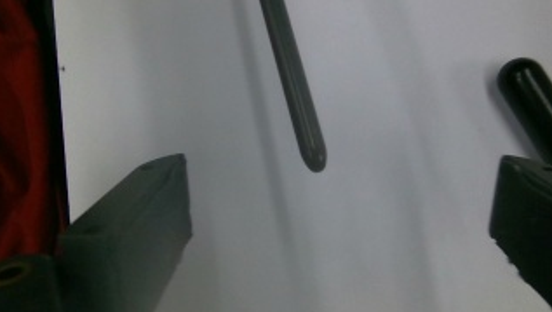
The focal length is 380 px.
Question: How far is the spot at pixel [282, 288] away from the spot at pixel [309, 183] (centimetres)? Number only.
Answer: 4.6

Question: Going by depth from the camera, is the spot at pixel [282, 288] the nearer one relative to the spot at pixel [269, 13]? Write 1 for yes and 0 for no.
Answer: 0

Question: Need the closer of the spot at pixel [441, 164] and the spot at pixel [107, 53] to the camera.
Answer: spot at pixel [441, 164]

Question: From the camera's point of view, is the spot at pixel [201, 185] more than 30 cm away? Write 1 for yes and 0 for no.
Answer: 0

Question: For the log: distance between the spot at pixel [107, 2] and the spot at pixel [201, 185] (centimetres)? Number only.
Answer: 9.3

